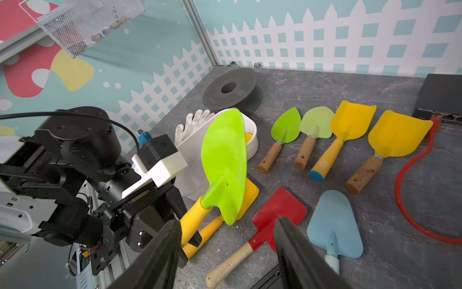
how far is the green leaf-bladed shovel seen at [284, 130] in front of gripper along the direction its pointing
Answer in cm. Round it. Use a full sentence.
Ignoring sideways offset, the green leaf-bladed shovel seen at [284, 130] is ahead of the fingertips along the gripper's pointing direction by 33 cm.
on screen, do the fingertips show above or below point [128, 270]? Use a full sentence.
The fingertips appear above point [128, 270] in the camera image.
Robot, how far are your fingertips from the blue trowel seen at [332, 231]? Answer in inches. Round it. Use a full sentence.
The gap from the gripper tips to the blue trowel seen at [332, 231] is around 10 in.
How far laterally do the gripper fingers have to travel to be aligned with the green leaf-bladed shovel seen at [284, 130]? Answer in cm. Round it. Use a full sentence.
Compared with the fingertips, the green leaf-bladed shovel seen at [284, 130] sits off to the side by 15 cm to the right.
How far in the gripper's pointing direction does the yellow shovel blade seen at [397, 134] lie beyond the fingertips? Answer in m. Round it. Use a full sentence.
The axial distance from the jaws to the yellow shovel blade seen at [397, 134] is 0.22 m.
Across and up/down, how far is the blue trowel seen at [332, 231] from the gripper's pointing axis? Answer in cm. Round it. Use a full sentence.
The in-plane displacement from the gripper axis to the blue trowel seen at [332, 231] amounts to 17 cm to the right and 16 cm down.
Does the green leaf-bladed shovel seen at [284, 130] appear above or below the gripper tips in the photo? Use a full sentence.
In the photo, the green leaf-bladed shovel seen at [284, 130] is above the gripper tips.
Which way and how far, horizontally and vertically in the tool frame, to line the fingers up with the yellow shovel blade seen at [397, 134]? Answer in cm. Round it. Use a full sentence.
The in-plane displacement from the gripper axis to the yellow shovel blade seen at [397, 134] amounts to 32 cm to the right and 4 cm down.
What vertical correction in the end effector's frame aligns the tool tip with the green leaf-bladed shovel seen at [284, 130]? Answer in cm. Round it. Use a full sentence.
In the gripper frame, the vertical correction needed to align with the green leaf-bladed shovel seen at [284, 130] is 8 cm down.
